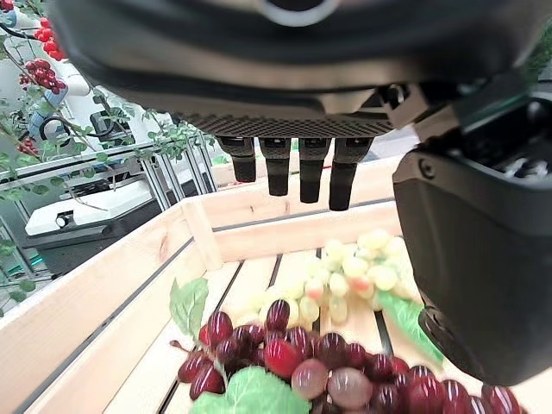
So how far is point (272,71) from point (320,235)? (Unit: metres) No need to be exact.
Around 0.38 metres.

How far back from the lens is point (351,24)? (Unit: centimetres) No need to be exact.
I'd say 4 centimetres.

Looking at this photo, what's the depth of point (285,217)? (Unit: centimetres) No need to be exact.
Close to 42 centimetres.

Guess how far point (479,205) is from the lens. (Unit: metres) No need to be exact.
Maybe 0.05 metres.

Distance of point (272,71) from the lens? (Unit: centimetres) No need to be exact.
That's 5 centimetres.

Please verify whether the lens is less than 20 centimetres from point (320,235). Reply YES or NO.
NO

